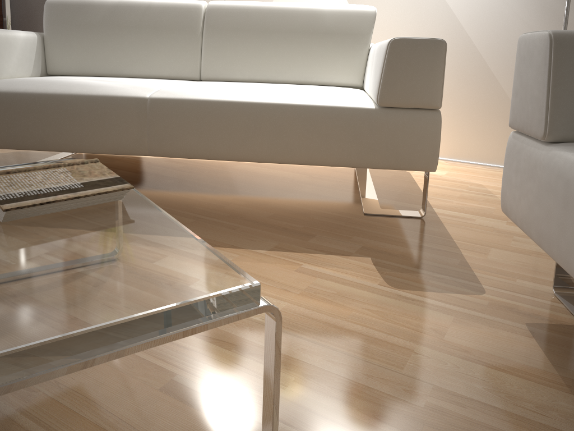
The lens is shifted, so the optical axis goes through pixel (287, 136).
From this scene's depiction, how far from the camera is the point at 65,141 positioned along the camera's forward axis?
1541 mm

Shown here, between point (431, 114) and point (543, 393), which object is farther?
point (431, 114)

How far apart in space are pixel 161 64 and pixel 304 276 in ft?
4.16

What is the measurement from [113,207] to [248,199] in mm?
945

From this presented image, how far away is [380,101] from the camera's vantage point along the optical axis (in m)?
1.43

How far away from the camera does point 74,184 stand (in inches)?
32.5

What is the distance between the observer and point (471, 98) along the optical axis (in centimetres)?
247

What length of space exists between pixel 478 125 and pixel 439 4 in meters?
0.64

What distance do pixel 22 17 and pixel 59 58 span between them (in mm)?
2596

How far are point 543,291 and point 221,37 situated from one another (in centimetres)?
150

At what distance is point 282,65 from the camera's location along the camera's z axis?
2045 mm

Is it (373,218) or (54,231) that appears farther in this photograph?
(373,218)

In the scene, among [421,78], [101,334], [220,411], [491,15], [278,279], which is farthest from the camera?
[491,15]

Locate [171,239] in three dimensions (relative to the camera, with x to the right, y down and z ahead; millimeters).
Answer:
(-166, 147, 702)

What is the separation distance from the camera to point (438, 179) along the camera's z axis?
2.16m

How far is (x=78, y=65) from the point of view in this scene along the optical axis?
2.13 m

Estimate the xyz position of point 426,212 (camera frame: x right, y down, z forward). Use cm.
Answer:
(48, 26, 168)

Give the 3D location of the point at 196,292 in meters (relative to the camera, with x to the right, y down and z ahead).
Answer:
(-0.10, 0.17, 0.55)

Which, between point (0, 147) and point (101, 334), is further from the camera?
point (0, 147)

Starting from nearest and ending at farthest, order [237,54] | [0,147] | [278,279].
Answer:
[278,279] < [0,147] < [237,54]

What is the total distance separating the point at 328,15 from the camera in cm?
205

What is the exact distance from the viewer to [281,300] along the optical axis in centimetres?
105

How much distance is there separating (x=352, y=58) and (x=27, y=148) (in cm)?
124
